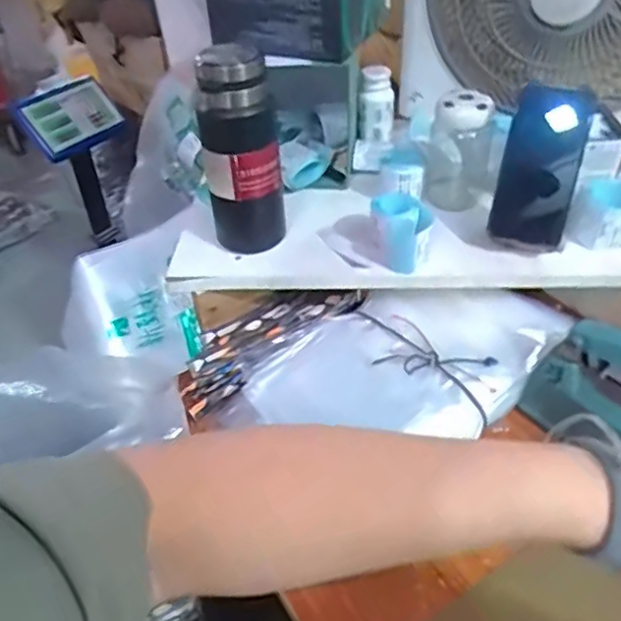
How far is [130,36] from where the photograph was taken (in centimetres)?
133.3

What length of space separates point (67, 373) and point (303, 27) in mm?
460

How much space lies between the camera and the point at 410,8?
77.5 centimetres

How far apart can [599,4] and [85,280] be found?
3.250 ft

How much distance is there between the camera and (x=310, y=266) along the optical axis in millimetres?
686

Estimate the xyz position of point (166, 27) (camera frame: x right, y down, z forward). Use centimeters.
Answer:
(-30.2, -59.5, 125.5)

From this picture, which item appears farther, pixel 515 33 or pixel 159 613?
pixel 515 33

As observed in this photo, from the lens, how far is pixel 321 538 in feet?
0.803

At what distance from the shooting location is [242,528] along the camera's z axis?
247mm

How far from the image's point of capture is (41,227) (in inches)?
73.51

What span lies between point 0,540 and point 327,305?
1.723 feet

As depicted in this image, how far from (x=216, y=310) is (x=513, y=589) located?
416mm

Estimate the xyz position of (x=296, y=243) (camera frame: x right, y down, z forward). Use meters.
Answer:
(-0.017, -0.079, 0.701)

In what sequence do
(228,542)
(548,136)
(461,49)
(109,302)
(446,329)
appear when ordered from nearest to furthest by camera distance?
(228,542), (548,136), (446,329), (461,49), (109,302)

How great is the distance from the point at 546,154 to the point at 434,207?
0.153 meters

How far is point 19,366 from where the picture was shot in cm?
61.7

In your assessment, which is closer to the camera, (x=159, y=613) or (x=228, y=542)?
(x=228, y=542)

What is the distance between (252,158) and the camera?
61.1 cm

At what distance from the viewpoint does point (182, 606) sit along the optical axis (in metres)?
0.673

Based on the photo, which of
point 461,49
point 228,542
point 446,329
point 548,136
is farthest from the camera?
point 461,49

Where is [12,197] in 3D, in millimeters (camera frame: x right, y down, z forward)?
(-931, -354, 1867)

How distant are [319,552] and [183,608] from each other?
50.8 cm

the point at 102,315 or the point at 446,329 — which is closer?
the point at 446,329
